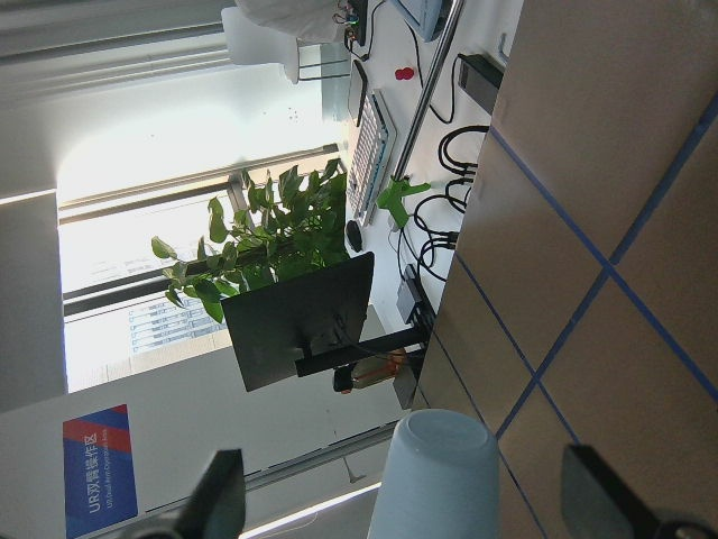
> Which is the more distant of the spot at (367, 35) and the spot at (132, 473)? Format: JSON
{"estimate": "spot at (132, 473)"}
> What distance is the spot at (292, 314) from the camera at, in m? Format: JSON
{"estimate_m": 1.101}
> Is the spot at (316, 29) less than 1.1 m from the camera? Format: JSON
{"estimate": false}
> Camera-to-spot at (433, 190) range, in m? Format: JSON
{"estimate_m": 1.041}
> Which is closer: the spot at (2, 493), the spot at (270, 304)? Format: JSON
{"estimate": "spot at (270, 304)"}
